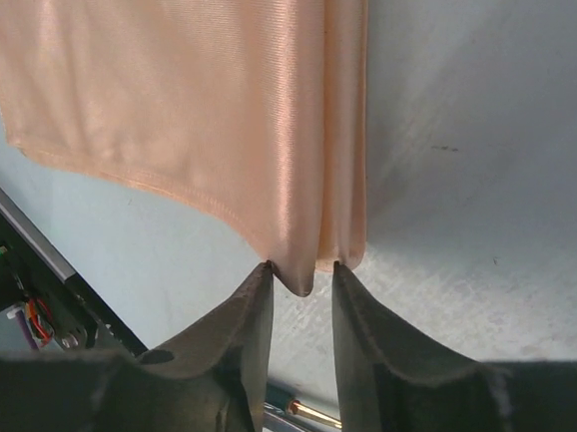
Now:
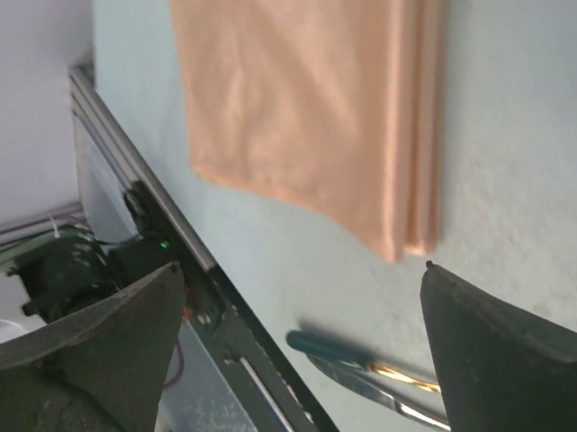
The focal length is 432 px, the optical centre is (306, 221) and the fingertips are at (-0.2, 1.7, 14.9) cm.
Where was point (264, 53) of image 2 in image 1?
out of view
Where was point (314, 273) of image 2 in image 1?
[203, 289]
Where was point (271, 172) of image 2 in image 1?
[121, 146]
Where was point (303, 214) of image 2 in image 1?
[180, 212]
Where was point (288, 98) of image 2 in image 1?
[128, 30]
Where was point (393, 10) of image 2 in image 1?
out of view
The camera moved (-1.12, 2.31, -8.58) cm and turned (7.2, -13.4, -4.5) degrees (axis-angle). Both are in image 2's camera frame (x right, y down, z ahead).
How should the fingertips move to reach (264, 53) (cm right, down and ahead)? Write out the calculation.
Match in image 1: out of view, so can't triangulate
Depth by eye ≈ 28.0 cm
Right of the camera = (x − centre x) × depth ÷ focal length = (264 − 306) × 28.0 ÷ 432 = -2.7 cm
Down from the camera = (y − centre y) × depth ÷ focal length = (53 − 221) × 28.0 ÷ 432 = -10.9 cm
Offset = (right, down, depth) − fingertips = (-2.7, -10.9, 28.0) − (-0.2, 1.7, 14.9) = (-2.5, -12.6, 13.1) cm
Between the fingers? no
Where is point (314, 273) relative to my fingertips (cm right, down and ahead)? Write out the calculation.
Match in image 1: (203, 289)
Lens distortion: small
Corrected for the turn = (203, 289) rotated by (-7.2, 13.4, 4.5) degrees = (298, 339)
Parallax in y = 339 − 273 = 66 px
Pixels from centre = 339 − 221 = 118 px
Depth = (focal length × move down − pixels from centre × move ahead) ÷ parallax = (432 × 2.31 − 118 × (-8.58)) ÷ 66 = (997.92 − (-1012.44)) ÷ 66 = 2010.36 ÷ 66 = 30.5 cm
Right of the camera = (x − centre x) × depth ÷ focal length = (314 − 306) × 30.5 ÷ 432 = 0.6 cm
Down from the camera = (y − centre y) × depth ÷ focal length = (273 − 221) × 30.5 ÷ 432 = 3.7 cm
Offset = (right, down, depth) − fingertips = (0.6, 3.7, 30.5) − (-0.2, 1.7, 14.9) = (0.8, 2.0, 15.6) cm
Between the fingers? no
